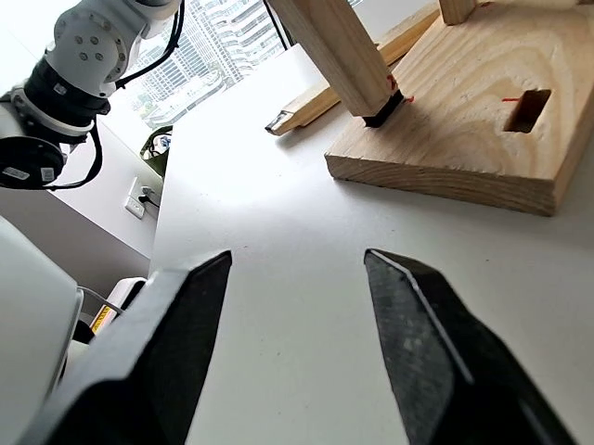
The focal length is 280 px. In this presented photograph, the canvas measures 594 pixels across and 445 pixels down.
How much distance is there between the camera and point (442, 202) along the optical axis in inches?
6.66

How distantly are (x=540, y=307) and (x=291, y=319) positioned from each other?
119 millimetres

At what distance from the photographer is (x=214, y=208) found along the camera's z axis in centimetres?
29.2

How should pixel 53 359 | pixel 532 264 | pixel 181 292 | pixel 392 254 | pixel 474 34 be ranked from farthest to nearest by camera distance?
pixel 474 34 → pixel 53 359 → pixel 532 264 → pixel 392 254 → pixel 181 292

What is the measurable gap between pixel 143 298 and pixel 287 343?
4.43 inches

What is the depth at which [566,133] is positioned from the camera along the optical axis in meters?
0.13

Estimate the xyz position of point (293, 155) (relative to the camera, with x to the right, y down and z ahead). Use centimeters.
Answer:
(-0.4, -8.5, 28.4)

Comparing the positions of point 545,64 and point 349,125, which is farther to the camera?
point 349,125

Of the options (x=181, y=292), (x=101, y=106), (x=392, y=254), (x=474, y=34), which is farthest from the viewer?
(x=101, y=106)

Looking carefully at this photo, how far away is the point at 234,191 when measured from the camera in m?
0.29

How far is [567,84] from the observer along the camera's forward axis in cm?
14.3

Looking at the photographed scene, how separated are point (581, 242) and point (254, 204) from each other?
21.9cm

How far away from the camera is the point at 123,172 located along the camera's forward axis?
3.975 feet

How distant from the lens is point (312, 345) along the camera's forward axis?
155mm

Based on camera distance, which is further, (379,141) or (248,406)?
(379,141)

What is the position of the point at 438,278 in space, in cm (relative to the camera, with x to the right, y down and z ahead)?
(3.4, 1.0, 6.9)

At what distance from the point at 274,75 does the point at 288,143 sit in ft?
0.73

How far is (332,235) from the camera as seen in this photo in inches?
7.70

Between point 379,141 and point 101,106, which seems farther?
point 101,106

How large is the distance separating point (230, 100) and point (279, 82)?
0.10m

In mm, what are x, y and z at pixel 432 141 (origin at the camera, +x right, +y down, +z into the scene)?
(80, -58, 167)

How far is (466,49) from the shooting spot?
0.20m
